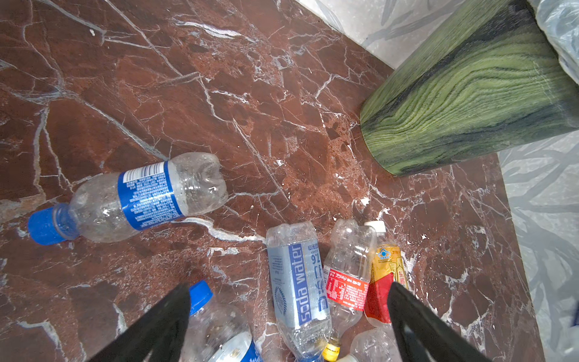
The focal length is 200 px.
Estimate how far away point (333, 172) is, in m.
0.356
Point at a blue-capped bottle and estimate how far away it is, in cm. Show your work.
Pixel: (119, 204)
Opposite edges: (118, 173), (134, 235)
Span in the image = √((134 - 118)² + (235 - 173)²) = 64 px
True span ≈ 5.5 cm
Depth = focal length · true span / span in the image = 200 · 5.5 / 64 = 17.2 cm
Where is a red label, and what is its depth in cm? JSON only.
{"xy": [346, 289], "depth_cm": 24.5}
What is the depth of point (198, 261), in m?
0.236
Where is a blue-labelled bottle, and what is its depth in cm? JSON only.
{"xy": [296, 272], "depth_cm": 22.2}
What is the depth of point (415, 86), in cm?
30.9
